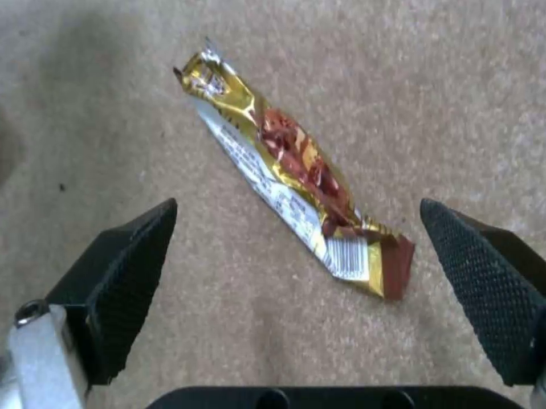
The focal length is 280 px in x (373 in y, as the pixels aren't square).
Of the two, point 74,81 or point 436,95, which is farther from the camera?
point 74,81

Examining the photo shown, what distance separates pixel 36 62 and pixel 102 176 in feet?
0.42

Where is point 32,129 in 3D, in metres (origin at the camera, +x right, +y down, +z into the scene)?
(-0.219, -0.052, 0.251)

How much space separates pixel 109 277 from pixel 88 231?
7.02 inches

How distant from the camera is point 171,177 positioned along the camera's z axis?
0.23 metres

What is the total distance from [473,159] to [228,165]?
186mm

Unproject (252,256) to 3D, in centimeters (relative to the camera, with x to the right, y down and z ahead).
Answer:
(-1.5, 2.8, 20.3)

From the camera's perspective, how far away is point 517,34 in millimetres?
225

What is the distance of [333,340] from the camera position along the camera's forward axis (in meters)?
0.18

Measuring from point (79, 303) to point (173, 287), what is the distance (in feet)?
0.46

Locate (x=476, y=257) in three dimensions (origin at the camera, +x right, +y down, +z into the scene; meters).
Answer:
(0.065, 0.013, 0.087)

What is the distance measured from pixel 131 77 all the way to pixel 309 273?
209 millimetres

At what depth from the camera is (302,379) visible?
0.18 metres

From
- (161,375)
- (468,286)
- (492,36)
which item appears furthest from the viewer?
(492,36)

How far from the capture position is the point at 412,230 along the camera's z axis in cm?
19.7

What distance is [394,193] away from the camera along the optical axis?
204 millimetres

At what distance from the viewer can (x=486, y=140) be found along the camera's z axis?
8.09 inches

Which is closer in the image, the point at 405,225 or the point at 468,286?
the point at 468,286

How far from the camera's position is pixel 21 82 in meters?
0.27

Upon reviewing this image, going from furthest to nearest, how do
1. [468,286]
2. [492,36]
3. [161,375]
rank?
[492,36]
[161,375]
[468,286]

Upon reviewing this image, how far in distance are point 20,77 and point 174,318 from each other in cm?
24.1

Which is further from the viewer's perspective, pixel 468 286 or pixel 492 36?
pixel 492 36

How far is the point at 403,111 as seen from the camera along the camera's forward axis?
219 mm
